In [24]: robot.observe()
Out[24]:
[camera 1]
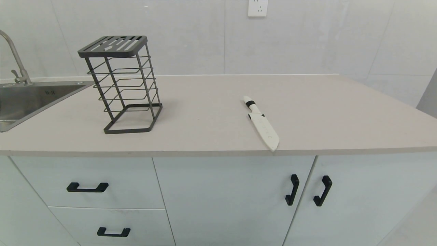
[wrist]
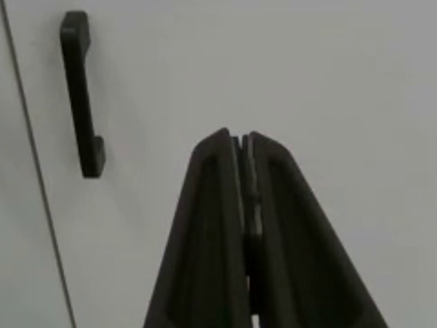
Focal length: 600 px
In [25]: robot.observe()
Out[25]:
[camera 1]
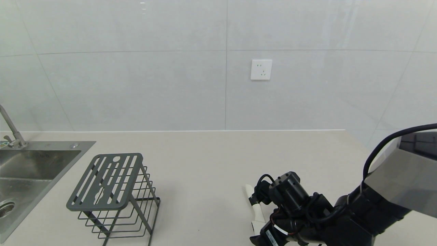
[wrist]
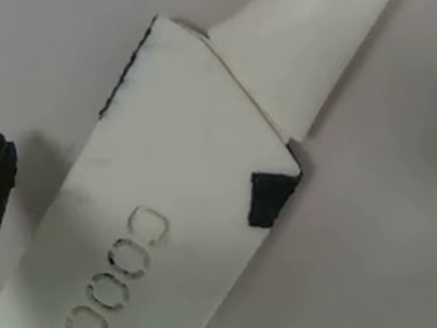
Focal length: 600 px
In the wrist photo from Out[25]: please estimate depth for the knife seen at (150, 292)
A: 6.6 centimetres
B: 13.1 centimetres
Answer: B: 13.1 centimetres
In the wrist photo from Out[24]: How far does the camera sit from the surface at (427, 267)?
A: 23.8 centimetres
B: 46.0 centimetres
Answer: B: 46.0 centimetres
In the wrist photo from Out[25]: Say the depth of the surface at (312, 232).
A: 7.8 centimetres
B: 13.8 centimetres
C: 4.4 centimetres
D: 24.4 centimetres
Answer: B: 13.8 centimetres
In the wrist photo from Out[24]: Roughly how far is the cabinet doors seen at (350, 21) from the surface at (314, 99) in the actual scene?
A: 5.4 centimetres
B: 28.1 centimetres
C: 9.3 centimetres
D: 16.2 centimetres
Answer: A: 5.4 centimetres
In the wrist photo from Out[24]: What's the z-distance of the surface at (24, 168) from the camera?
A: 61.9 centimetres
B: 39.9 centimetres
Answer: B: 39.9 centimetres
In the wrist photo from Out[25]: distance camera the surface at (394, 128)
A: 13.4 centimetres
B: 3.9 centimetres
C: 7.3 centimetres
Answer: A: 13.4 centimetres
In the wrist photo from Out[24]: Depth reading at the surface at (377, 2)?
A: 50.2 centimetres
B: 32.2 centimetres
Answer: B: 32.2 centimetres
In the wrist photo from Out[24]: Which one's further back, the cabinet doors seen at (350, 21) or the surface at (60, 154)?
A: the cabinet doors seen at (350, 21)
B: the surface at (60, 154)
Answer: B: the surface at (60, 154)
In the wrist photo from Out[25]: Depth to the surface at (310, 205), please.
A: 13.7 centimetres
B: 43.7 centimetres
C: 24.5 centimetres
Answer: A: 13.7 centimetres
